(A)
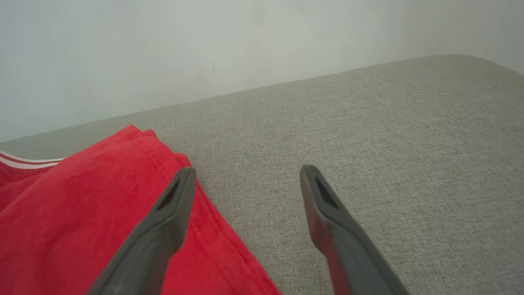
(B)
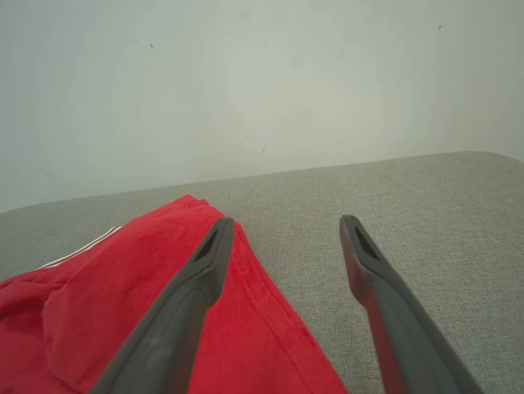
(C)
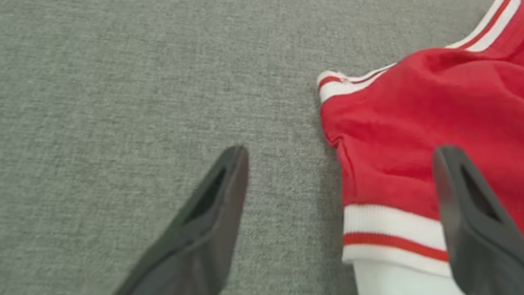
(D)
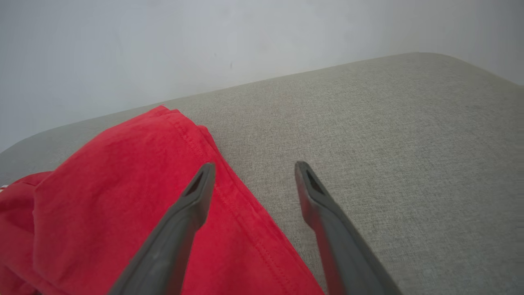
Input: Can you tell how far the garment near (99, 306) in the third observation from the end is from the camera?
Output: roughly 19.4 cm
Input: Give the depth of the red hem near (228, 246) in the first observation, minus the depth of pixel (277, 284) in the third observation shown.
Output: 4.1 cm
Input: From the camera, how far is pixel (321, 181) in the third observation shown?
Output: roughly 16.3 cm
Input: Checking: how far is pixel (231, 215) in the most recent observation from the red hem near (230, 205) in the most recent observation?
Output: roughly 0.8 cm
